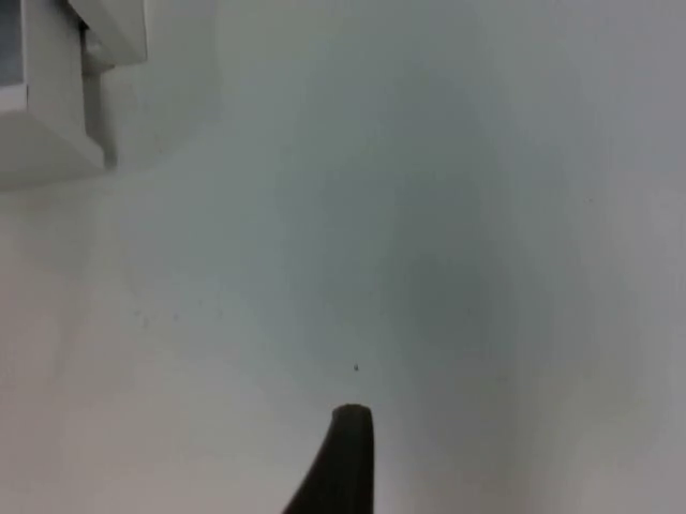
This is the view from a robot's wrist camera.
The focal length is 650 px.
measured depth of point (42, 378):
34.3 centimetres.
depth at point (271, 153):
35.6 centimetres.
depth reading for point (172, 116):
36.5 centimetres.
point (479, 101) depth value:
35.1 centimetres.
